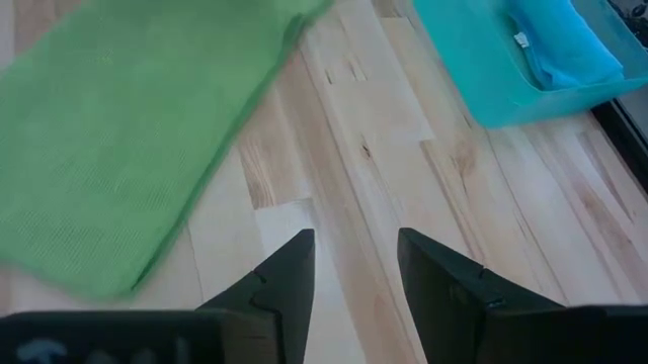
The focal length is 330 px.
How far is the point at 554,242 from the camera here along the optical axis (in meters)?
0.288

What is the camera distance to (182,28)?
27.0cm

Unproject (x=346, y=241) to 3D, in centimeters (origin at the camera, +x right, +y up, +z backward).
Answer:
(1.6, -4.1, -23.6)

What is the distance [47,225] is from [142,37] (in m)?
0.156

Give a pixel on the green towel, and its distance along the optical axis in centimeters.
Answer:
(132, 182), 21.2 centimeters

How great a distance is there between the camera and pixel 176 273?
0.198m

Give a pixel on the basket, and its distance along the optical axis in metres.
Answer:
(476, 82), 0.312 metres

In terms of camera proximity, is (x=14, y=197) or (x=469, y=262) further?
(x=14, y=197)

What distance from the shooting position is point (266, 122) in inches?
10.14

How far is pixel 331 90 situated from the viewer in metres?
0.288

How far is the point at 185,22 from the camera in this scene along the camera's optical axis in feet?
0.897

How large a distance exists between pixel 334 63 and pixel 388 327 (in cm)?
22.6

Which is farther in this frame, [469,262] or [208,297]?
[208,297]

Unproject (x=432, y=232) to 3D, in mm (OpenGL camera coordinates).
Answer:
(86, -38, -259)

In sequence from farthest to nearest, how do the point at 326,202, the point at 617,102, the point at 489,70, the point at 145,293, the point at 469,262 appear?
the point at 617,102 > the point at 489,70 > the point at 326,202 > the point at 145,293 > the point at 469,262

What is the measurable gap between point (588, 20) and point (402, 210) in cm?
33.0

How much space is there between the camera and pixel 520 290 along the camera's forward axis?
65 millimetres

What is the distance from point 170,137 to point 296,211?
0.104 meters

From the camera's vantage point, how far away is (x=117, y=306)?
0.183 meters
